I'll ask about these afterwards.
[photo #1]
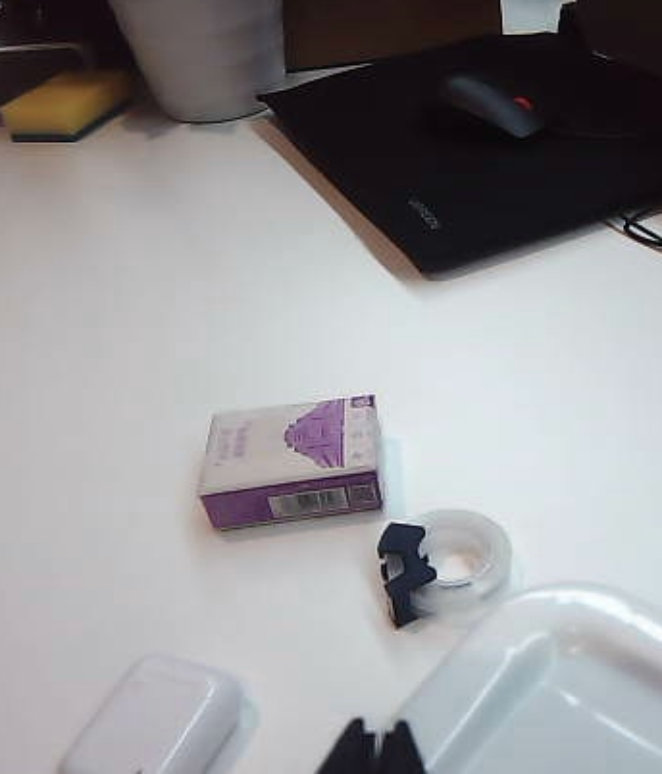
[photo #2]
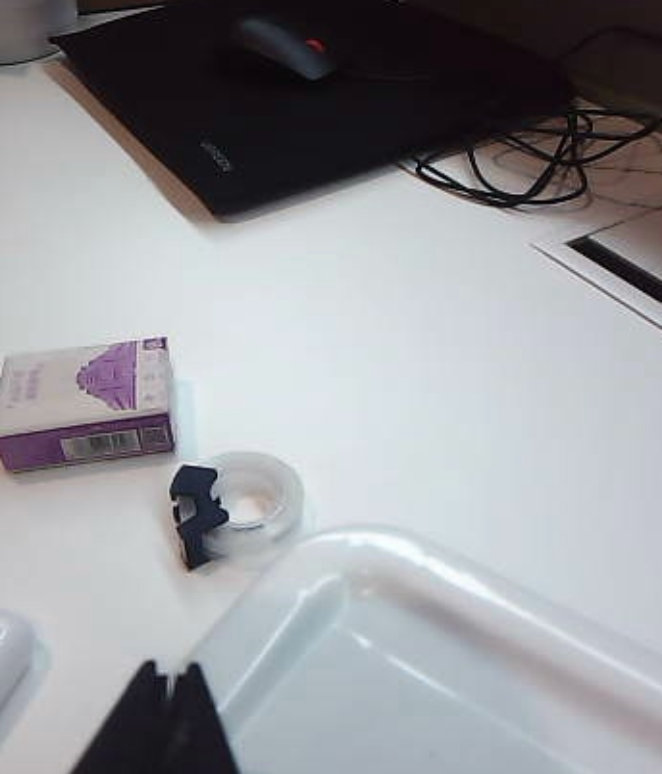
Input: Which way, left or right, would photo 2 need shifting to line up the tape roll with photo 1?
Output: Right.
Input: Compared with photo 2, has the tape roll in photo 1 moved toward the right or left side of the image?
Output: Right.
